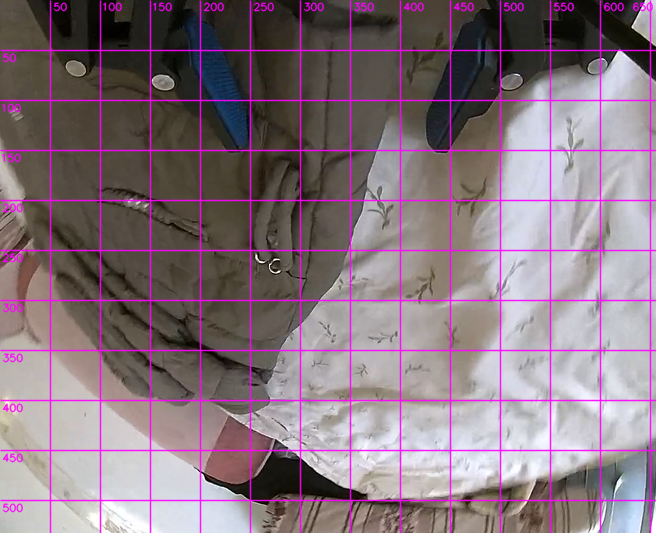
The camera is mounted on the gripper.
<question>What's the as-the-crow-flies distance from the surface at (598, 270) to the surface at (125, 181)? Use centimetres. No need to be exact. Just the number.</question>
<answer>30</answer>
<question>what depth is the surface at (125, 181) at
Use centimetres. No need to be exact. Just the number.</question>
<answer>19</answer>
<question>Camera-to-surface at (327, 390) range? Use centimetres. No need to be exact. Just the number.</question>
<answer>36</answer>
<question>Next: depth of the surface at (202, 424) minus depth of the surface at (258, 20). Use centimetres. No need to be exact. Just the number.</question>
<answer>49</answer>
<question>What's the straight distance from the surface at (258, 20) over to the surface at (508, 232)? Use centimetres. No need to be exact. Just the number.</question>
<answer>12</answer>
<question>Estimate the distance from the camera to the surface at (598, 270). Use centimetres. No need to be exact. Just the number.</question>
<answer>12</answer>
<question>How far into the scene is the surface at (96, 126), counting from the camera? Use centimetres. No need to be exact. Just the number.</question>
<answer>16</answer>
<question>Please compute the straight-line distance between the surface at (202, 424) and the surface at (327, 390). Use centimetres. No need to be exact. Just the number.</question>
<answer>38</answer>
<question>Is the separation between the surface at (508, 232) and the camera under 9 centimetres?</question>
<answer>no</answer>
